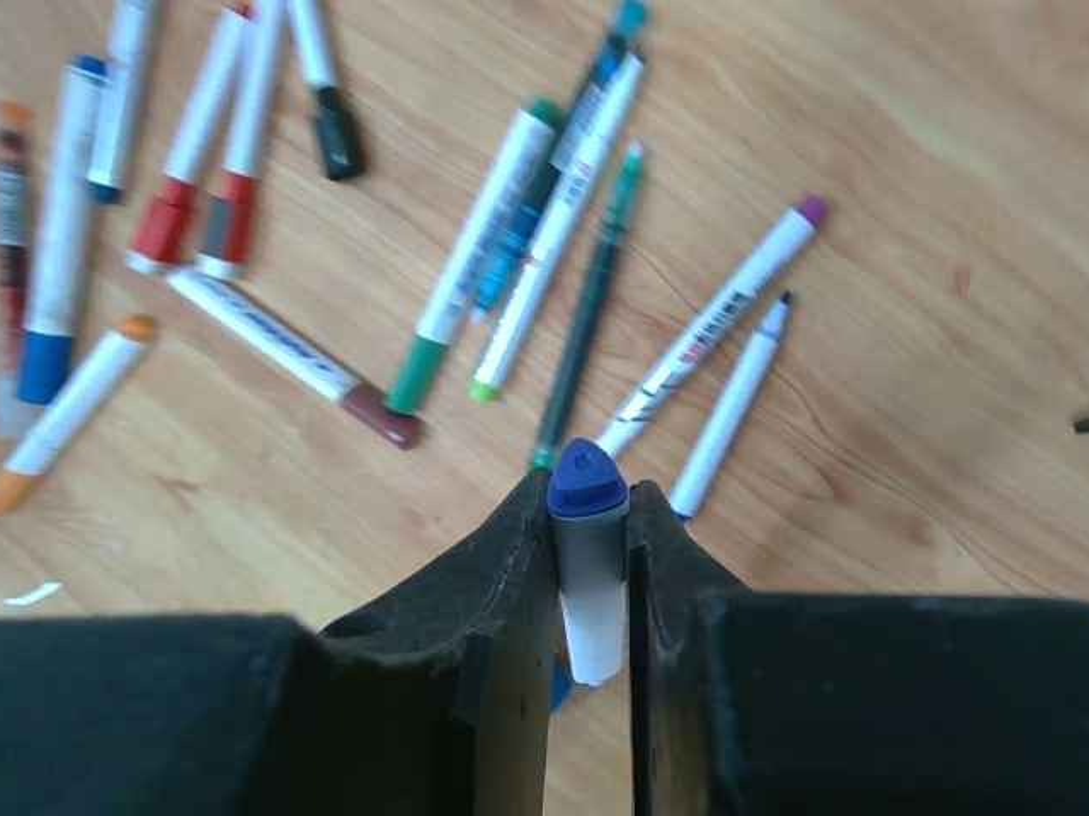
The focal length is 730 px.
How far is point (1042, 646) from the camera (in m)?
0.03
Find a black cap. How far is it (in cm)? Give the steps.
Position in the image: (341, 152)
Edges: (327, 88), (347, 179)
Size in the image = sqrt((347 - 327)**2 + (179 - 88)**2) = 93 px
True size ~ 3.4 cm
Depth = focal length * true size / size in the image = 730 * 3.4 / 93 = 26.7 cm
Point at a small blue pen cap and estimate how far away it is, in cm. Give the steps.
Position in the image: (586, 483)
Edges: (552, 478), (621, 478)
Size in the image = 621 - 552 = 69 px
True size ~ 1.2 cm
Depth = focal length * true size / size in the image = 730 * 1.2 / 69 = 12.7 cm
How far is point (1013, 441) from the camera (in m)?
0.23
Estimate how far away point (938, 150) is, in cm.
22.9
